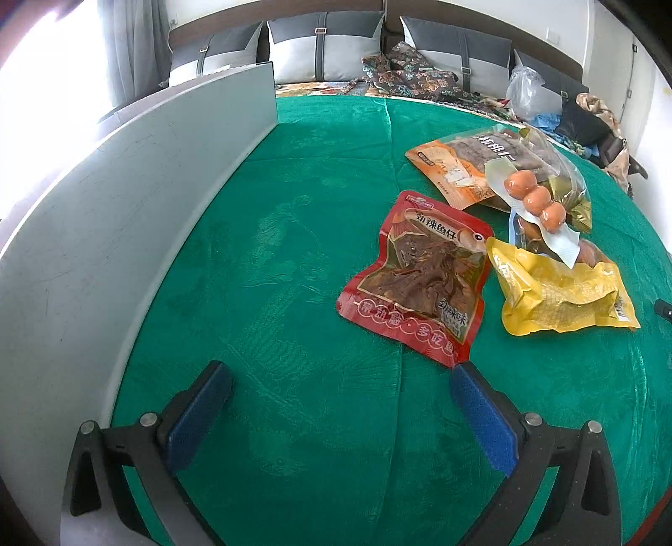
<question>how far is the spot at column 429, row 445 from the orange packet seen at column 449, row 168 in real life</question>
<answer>20.6 centimetres.</answer>
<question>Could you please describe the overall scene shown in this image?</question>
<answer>Several packaged food items, including red, orange and yellow packets, lie on a green covering. Two dark gripper fingers with blue pads extend from the bottom of the view. Grey and white cushions with dark straps are lined up in the background, and a pale panel stands along the left side.</answer>
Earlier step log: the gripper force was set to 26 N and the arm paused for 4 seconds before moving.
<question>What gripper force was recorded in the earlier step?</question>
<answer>The gripper force was recorded as 26 N.</answer>
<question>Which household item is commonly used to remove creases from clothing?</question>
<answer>A clothes iron</answer>
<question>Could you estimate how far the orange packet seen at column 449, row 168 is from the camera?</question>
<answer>19.1 centimetres.</answer>
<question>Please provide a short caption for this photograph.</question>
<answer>Packaged snacks on a green cloth</answer>
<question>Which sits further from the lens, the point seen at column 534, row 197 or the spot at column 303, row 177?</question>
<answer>The spot at column 303, row 177.</answer>
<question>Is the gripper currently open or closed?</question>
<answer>The gripper is open.</answer>
